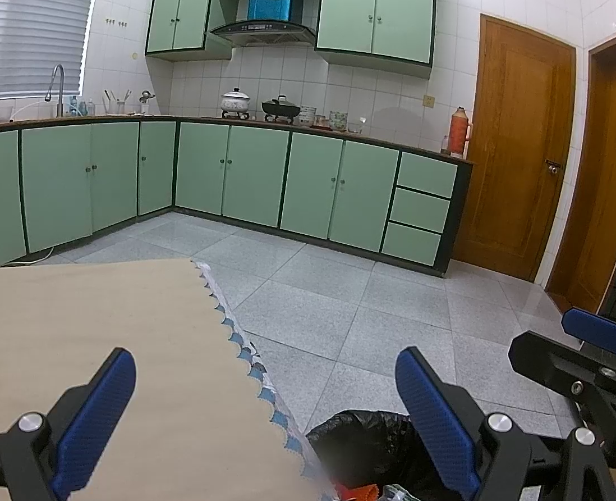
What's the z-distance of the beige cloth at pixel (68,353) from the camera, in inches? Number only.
13.2
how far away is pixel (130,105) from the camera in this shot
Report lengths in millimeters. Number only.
2485
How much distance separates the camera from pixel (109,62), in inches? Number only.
83.0
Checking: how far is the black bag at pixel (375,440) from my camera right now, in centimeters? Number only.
59.4
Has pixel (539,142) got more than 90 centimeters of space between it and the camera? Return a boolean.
True
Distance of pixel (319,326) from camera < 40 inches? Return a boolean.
False
